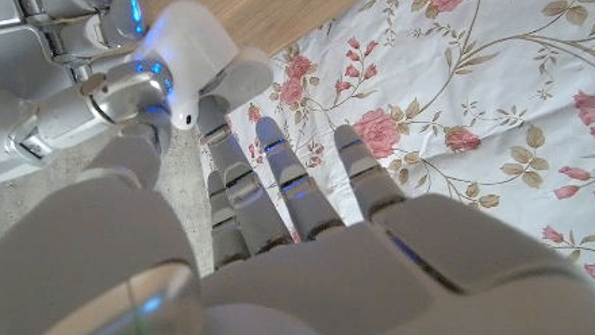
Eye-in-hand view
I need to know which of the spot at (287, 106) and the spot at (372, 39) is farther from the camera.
The spot at (287, 106).
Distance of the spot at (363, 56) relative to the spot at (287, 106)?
178 mm.
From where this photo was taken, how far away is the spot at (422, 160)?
521 mm.
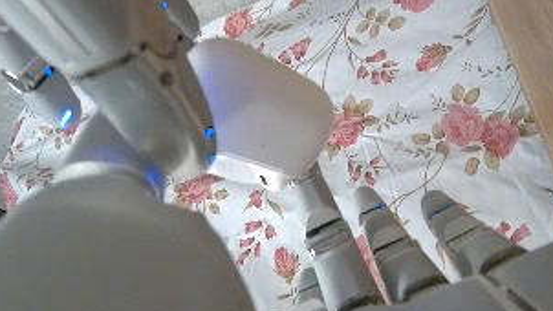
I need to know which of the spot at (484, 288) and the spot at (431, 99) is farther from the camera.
The spot at (431, 99).
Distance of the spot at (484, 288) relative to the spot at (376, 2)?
626 mm.
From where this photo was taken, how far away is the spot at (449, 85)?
551 mm.
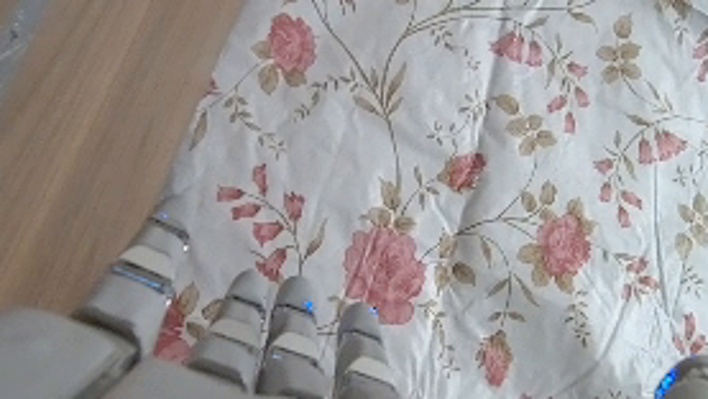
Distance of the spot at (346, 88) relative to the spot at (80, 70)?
294 mm.
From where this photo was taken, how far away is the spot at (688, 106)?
606 mm.
